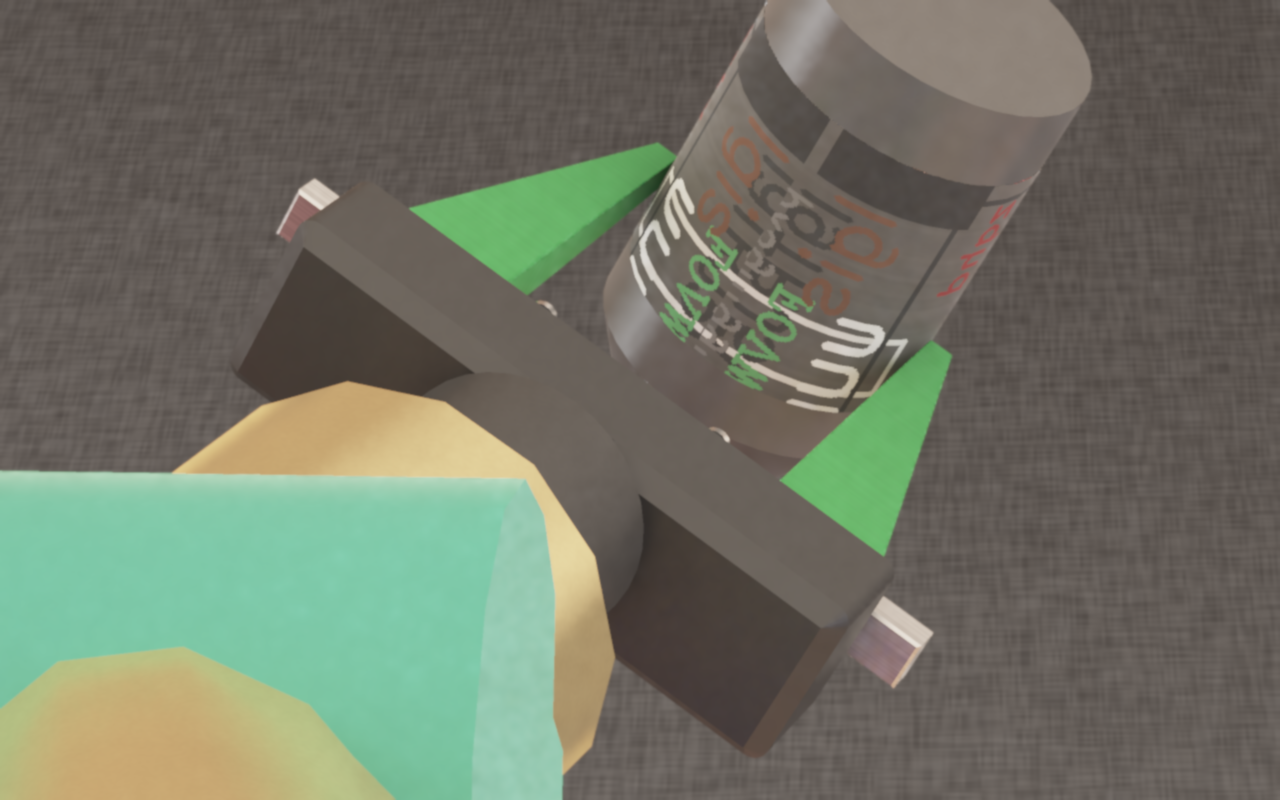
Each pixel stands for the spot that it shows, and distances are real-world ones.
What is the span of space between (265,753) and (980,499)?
2.231 meters

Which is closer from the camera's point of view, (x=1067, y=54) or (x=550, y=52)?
(x=1067, y=54)

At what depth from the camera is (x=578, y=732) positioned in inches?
26.02

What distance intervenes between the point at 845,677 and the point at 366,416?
6.549 feet

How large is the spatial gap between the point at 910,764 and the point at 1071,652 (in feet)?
0.441

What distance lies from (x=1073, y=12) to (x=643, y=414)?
2544 millimetres

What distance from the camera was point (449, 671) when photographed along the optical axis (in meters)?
0.574

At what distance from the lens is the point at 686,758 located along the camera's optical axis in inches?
101.84

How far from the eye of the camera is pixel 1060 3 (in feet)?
10.611

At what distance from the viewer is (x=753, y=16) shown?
10.637ft

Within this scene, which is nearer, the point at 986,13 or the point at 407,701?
the point at 407,701

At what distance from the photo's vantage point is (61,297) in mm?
3000

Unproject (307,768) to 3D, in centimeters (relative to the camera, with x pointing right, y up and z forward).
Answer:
(-4.0, -4.4, 55.2)

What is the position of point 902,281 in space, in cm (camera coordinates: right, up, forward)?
(4.4, 2.0, 77.2)

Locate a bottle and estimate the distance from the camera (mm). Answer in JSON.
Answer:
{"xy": [836, 206], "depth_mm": 762}

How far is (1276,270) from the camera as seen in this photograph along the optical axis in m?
2.950

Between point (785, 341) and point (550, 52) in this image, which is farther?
point (550, 52)

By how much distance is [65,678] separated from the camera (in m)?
0.574
